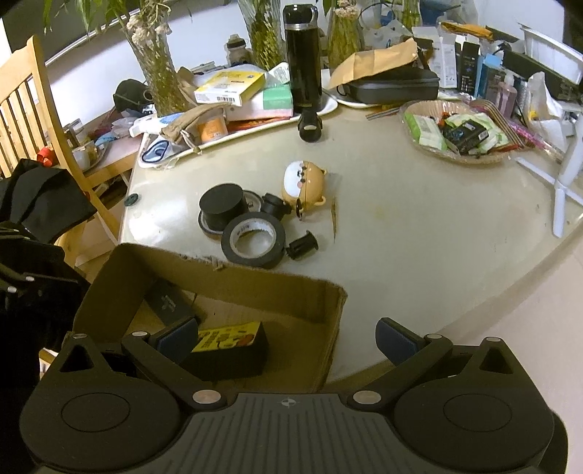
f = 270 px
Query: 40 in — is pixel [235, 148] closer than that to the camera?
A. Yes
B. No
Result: A. Yes
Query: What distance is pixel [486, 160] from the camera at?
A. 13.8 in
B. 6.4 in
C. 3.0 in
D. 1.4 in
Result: A. 13.8 in
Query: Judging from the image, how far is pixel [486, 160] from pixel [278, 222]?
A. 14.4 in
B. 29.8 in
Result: A. 14.4 in
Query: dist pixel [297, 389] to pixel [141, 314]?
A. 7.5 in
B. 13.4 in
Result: A. 7.5 in
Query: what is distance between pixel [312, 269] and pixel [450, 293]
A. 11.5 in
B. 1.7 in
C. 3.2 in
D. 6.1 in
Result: D. 6.1 in
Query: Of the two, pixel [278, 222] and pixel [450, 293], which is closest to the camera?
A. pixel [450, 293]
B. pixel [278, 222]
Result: A. pixel [450, 293]
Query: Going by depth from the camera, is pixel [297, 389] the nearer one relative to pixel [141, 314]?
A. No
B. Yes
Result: B. Yes
